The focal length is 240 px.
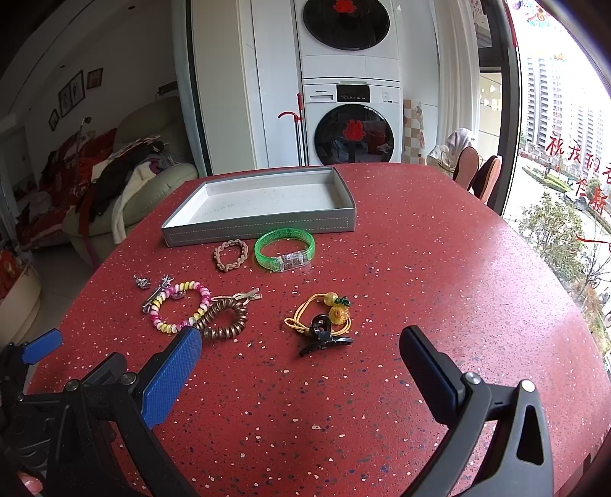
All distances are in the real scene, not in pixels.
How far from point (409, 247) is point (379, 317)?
0.416 ft

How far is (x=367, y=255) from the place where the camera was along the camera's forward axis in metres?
0.276

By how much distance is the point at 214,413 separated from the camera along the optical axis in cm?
14.1

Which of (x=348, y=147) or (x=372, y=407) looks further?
(x=348, y=147)

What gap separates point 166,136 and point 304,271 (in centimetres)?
153.4

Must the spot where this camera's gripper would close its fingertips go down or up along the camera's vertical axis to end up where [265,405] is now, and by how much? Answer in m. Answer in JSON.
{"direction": "down", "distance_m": 0.068}

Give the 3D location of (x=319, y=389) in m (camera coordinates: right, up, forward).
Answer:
(0.015, -0.095, 0.155)

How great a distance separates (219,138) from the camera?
106.2cm

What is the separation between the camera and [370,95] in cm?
106.8

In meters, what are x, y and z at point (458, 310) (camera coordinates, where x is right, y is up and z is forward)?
(0.160, -0.049, 0.193)

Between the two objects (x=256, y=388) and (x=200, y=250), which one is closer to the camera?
(x=256, y=388)

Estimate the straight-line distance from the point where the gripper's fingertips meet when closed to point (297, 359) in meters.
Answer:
0.064

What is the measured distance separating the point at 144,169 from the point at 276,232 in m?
1.152

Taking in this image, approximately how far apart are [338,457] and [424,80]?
183.0cm

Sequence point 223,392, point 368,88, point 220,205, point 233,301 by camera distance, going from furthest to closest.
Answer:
point 368,88 > point 220,205 > point 233,301 > point 223,392

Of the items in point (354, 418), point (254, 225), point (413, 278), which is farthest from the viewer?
point (254, 225)

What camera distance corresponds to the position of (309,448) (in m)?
0.119

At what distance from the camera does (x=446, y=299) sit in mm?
207

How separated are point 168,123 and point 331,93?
1104 mm

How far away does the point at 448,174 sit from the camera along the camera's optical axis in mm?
937

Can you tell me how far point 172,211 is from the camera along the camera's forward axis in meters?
0.465

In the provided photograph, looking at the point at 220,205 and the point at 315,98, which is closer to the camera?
the point at 220,205

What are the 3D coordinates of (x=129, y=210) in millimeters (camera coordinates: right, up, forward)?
(-838, 247, 919)

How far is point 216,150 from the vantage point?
3.627 feet

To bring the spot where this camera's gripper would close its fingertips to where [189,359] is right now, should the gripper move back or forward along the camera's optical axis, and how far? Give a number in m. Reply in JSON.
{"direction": "back", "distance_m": 0.036}

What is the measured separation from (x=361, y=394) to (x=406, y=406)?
3.6cm

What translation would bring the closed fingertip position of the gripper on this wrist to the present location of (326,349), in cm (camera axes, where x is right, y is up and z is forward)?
(2.2, -3.6, 5.3)
